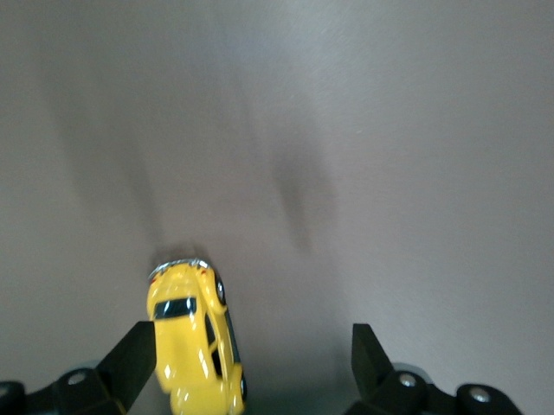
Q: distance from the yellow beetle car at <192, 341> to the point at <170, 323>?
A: 1.6 cm
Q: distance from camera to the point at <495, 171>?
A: 20.5 cm
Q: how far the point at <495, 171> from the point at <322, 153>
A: 10.8 cm
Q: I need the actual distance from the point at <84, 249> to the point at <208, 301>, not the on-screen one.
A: 9.6 cm
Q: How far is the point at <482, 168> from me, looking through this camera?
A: 20.5 cm
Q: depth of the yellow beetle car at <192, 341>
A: 19.0 cm
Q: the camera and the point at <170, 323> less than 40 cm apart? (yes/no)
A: yes
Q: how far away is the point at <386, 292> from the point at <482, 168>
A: 9.8 cm
